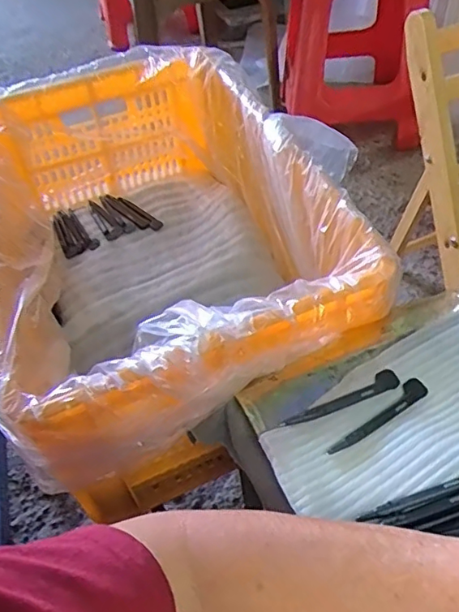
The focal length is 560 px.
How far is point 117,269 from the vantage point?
71.0 cm

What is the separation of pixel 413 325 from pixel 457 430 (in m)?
0.102

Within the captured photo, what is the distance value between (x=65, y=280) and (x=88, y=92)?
234 millimetres

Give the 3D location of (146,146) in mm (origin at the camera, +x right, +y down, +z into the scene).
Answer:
(-117, -224, 782)

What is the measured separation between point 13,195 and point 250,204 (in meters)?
0.279

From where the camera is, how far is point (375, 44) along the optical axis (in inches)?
59.43

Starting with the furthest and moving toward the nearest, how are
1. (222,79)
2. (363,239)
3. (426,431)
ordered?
(222,79)
(363,239)
(426,431)

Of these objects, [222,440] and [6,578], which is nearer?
[6,578]

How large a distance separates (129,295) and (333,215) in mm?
279

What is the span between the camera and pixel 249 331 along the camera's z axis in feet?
1.471

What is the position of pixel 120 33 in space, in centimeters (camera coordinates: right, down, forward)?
(-31.8, -79.4, 162.2)

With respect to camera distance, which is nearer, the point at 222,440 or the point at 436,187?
the point at 222,440

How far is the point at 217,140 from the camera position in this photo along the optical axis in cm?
73.1

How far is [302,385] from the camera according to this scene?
0.446m

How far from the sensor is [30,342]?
0.490m

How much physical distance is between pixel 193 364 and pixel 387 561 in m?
0.202

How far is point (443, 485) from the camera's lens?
0.377 meters

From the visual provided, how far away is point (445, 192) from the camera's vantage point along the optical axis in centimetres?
91.3

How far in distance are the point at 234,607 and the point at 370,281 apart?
28.2cm

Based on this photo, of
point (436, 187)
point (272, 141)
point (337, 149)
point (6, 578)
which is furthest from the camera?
point (436, 187)

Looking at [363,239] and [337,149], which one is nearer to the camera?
[363,239]

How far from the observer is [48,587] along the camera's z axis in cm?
22.8

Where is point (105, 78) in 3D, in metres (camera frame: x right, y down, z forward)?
(-0.154, -0.283, 0.690)
